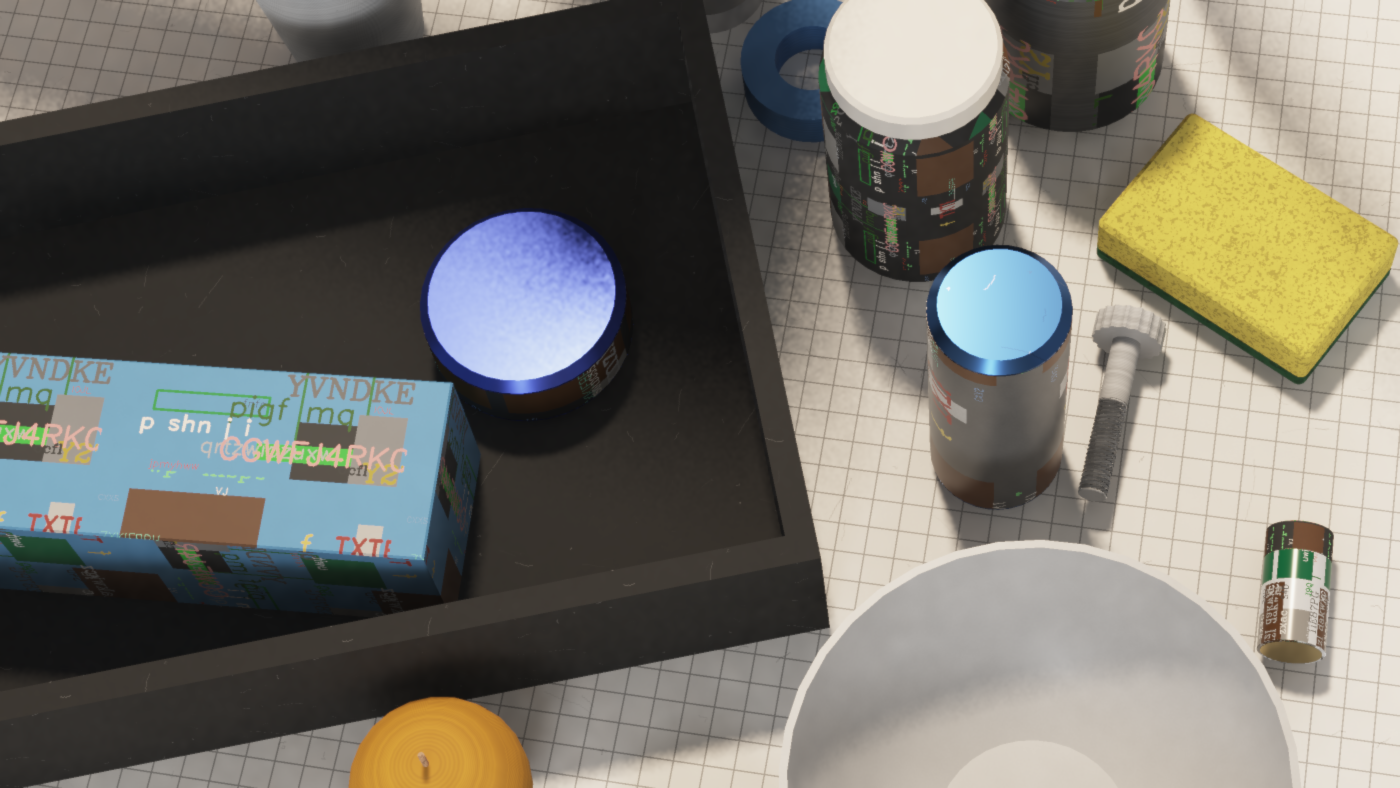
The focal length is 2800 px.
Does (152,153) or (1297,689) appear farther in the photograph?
(152,153)

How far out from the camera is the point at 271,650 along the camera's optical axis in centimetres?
104.2

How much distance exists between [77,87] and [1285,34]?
0.531 meters

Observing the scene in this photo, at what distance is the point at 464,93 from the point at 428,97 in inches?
0.60

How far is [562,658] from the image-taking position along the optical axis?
108.5 centimetres

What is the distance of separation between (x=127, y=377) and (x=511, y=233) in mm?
167

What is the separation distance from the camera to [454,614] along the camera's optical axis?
3.419 ft

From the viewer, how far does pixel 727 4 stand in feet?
3.971

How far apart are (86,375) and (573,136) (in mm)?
240

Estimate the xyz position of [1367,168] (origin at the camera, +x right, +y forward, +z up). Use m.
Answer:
(0.280, 1.172, 0.095)

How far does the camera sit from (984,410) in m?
1.033

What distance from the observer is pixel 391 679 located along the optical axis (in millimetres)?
1073

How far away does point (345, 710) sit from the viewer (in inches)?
43.06

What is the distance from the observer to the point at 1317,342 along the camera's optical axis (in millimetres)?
1110

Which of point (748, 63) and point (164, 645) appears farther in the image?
point (748, 63)

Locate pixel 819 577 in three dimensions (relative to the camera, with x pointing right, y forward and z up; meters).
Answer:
(0.045, 1.056, -0.069)
